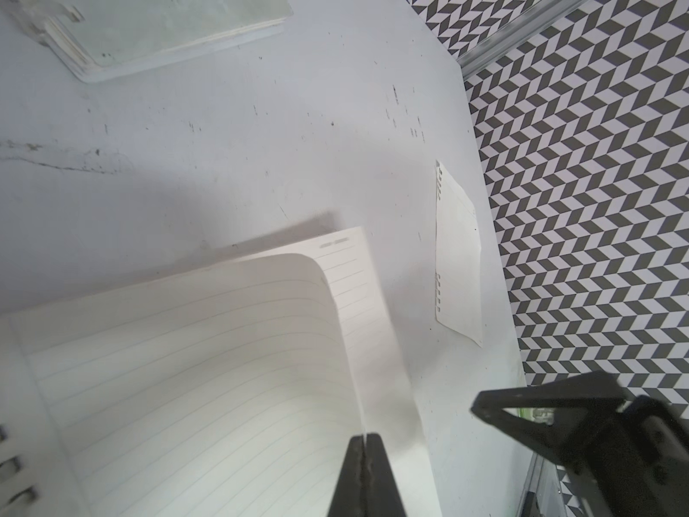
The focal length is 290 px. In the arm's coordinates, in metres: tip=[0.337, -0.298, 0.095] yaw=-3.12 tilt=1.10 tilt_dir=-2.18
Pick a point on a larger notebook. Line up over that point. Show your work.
Larger notebook: pixel (184, 393)
Going straight down, the gripper lands at: (241, 419)
Offset right in the image ~ -0.027 m
Offset up in the image ~ 0.011 m
Image right, in the arm's axes = (cos(yaw), sin(yaw)) = (cos(-3.12), sin(-3.12)) = (-1.000, -0.022)
Image up, in the arm's axes = (-sin(yaw), cos(yaw)) = (0.022, -1.000)
Move = offset right * image right + offset up * image up = -0.027 * (-1.000, -0.022) + 0.011 * (0.022, -1.000) = (0.027, -0.010) m
Target = tip + move = (0.337, -0.298) + (0.027, -0.010) = (0.364, -0.308) m
Distance to move = sqrt(0.027**2 + (-0.010)**2) = 0.029 m
Lined up before moving (within 0.02 m)? 0.029 >= 0.02, so no
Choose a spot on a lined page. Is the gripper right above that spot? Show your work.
Lined page: pixel (339, 250)
Going straight down, the gripper lands at: (241, 419)
Offset right in the image ~ 0.056 m
Offset up in the image ~ 0.094 m
Image right, in the arm's axes = (cos(yaw), sin(yaw)) = (cos(-3.12), sin(-3.12)) = (-1.000, -0.022)
Image up, in the arm's axes = (-sin(yaw), cos(yaw)) = (0.022, -1.000)
Move = offset right * image right + offset up * image up = 0.056 * (-1.000, -0.022) + 0.094 * (0.022, -1.000) = (-0.054, -0.095) m
Target = tip + move = (0.337, -0.298) + (-0.054, -0.095) = (0.283, -0.393) m
Distance to move = sqrt((-0.054)**2 + (-0.095)**2) = 0.109 m
Lined up (within 0.02 m)? 0.109 >= 0.02, so no
